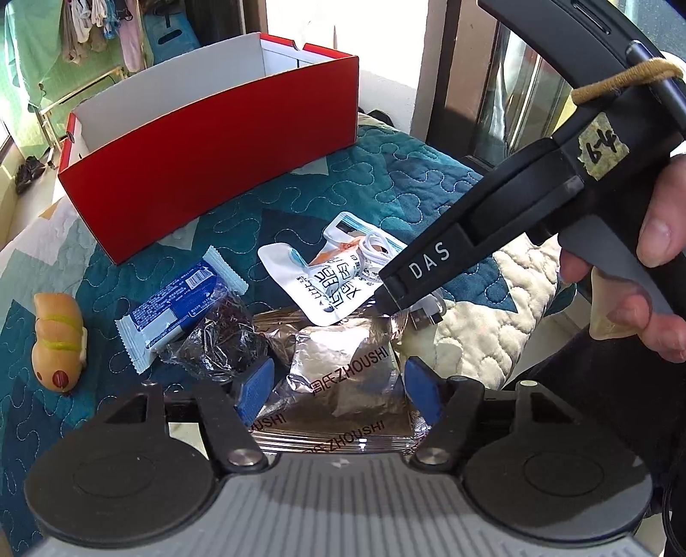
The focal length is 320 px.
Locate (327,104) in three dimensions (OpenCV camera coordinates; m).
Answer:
(-0.008, -0.167, 0.262)

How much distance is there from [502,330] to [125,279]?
0.294m

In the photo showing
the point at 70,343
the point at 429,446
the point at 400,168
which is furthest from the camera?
the point at 400,168

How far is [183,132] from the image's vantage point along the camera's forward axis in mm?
197

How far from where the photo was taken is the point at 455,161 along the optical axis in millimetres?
310

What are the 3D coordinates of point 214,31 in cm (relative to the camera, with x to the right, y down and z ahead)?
(-67.9, -142.7, 128.9)

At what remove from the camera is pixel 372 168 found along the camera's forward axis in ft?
0.987

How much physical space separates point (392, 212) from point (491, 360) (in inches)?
5.64

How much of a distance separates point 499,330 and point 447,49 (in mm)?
675

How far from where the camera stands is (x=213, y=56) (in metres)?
0.315

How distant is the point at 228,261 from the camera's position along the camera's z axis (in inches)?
9.34

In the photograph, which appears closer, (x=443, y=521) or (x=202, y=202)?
(x=443, y=521)

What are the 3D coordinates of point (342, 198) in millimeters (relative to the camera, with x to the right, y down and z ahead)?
(6, -77, 275)

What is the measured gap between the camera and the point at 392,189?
0.924 feet

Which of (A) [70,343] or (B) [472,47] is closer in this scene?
(A) [70,343]

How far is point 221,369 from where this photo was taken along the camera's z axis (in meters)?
0.163

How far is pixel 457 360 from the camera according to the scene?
186 mm

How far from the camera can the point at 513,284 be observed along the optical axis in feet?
0.725

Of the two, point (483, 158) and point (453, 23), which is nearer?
point (453, 23)

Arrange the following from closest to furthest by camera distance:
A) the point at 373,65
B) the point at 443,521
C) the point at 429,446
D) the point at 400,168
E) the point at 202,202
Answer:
the point at 443,521, the point at 429,446, the point at 202,202, the point at 400,168, the point at 373,65

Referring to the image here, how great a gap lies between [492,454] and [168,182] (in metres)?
0.260

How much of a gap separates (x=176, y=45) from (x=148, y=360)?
202.7cm

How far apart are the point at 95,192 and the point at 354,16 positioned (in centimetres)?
77.0
